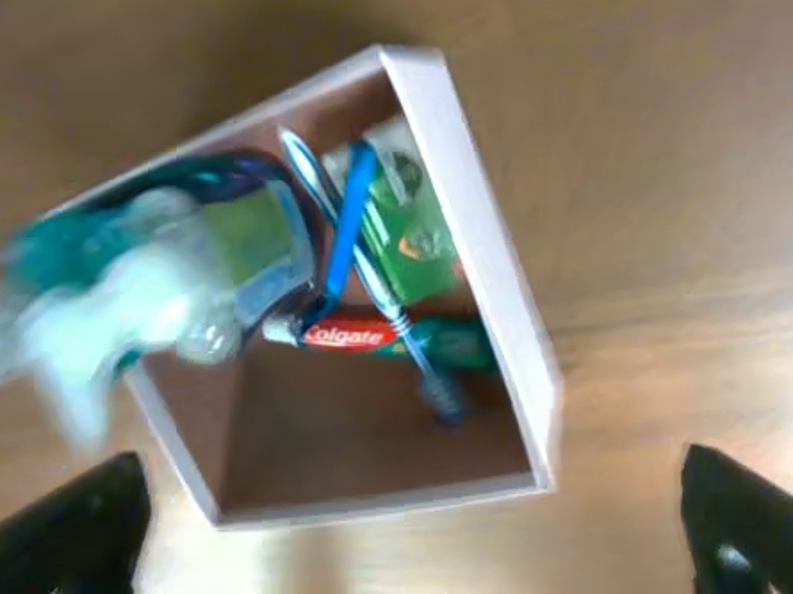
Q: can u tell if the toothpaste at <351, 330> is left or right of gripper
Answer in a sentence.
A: The toothpaste at <351, 330> is positioned to the gripper's left.
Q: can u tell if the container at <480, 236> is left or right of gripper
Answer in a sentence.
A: The container at <480, 236> is positioned to the gripper's right.
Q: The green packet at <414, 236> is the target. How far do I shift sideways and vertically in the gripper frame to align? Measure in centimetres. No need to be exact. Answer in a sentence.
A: To center the green packet at <414, 236> on the tool axis, the gripper moves 1 centimetre to the right and 3 centimetres down.
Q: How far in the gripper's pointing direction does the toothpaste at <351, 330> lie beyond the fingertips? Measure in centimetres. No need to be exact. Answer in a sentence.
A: Along the tool axis, the toothpaste at <351, 330> sits beyond the tool tip by 21 centimetres.
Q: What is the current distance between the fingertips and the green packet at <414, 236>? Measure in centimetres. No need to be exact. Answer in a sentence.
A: The Euclidean distance from the gripper fingertips to the green packet at <414, 236> is 20 centimetres.
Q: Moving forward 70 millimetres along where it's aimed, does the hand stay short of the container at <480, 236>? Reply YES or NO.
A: YES
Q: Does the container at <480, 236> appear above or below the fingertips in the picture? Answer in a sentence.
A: In the picture, the container at <480, 236> is above the fingertips.
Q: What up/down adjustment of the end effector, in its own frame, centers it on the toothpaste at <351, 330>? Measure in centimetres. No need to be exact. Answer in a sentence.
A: The up/down move of the end effector in its own frame that lines it up with the toothpaste at <351, 330> is 10 centimetres down.
